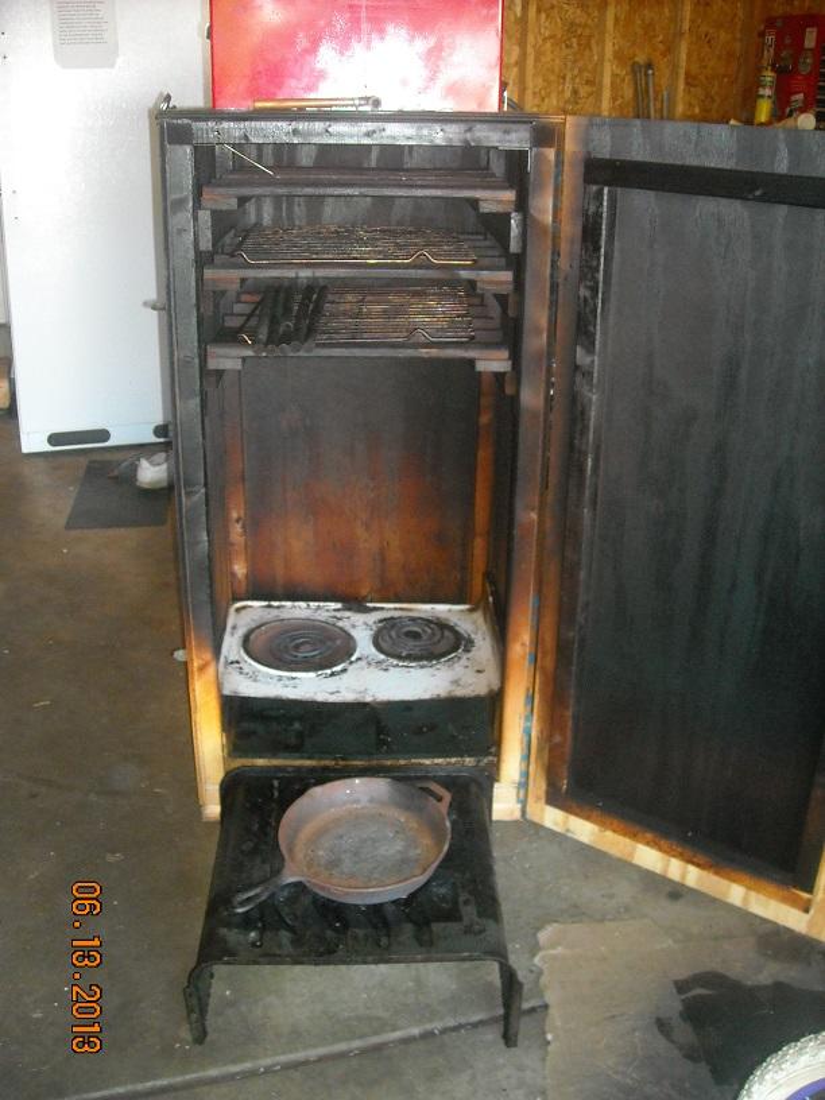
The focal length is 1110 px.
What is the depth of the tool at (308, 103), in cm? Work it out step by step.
Edges: (252, 104), (380, 103)
Physical size parallel to the image plane ≈ 22.0 cm
Apparent size = sqrt((380 - 252)^2 + (104 - 103)^2) = 128 px
Distance from the camera = focal length * physical size / apparent size = 1110 * 22.0 / 128 = 190.8 cm
